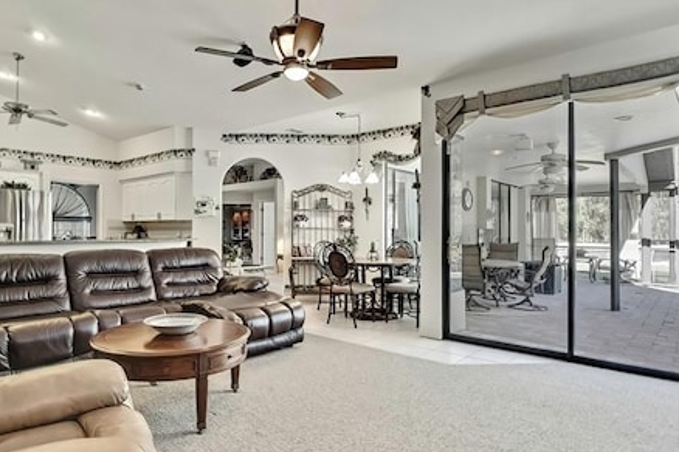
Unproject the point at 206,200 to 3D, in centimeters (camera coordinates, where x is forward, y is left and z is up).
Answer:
(735, 210, 40)

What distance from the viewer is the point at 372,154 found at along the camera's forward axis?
8.08 m

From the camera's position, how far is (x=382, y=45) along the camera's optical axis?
4.32 meters

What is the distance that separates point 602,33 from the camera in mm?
3988

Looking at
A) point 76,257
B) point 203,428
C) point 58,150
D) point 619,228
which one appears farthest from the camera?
point 58,150

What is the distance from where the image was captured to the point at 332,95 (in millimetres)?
3735

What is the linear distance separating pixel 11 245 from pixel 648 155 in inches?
250

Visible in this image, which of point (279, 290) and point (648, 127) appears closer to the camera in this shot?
point (648, 127)

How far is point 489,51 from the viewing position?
441 centimetres

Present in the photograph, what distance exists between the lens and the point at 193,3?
153 inches

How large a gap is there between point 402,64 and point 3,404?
417 centimetres

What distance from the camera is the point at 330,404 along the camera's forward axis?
3.22 metres

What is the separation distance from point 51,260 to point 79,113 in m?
4.09

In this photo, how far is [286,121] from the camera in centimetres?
741

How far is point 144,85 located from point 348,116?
2.94 m

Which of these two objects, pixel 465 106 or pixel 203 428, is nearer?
pixel 203 428

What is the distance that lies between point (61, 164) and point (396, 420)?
7.40 m

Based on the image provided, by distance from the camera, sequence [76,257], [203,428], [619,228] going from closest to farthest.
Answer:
[203,428] → [76,257] → [619,228]

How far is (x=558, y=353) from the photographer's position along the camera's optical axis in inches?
177

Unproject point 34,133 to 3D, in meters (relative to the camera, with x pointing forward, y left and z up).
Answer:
(7.54, 5.08, 1.53)

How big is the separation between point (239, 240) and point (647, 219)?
8.15m

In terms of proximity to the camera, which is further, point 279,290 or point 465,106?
point 279,290

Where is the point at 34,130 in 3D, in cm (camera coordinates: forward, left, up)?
(754, 508, 158)
